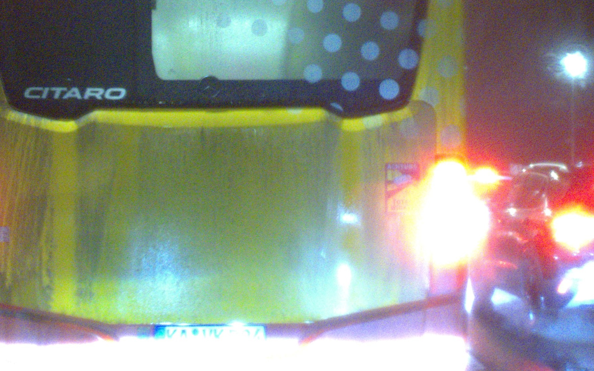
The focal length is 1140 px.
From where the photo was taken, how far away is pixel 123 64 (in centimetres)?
534

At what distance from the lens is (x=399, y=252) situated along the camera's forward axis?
540cm

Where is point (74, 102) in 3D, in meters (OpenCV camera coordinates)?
(-1.05, -0.39, 5.38)

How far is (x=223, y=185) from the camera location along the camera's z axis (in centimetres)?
537

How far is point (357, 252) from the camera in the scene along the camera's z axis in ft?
17.7

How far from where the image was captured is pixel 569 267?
10004mm

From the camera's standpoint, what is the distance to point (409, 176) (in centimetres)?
541

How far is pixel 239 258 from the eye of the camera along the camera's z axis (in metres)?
5.36

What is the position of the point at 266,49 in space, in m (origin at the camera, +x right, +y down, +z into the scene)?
(-0.14, -0.63, 5.34)

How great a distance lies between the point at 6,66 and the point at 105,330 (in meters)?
1.33

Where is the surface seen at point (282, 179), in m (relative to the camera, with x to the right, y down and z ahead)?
(-0.07, -0.03, 5.36)

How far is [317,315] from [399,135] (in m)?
0.93

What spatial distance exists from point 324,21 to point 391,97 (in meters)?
0.48

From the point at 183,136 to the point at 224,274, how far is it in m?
0.67

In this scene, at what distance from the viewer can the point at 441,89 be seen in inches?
213

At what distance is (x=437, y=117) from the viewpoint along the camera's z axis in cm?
541

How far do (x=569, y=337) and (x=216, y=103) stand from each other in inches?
224

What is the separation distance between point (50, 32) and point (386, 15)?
5.19 ft
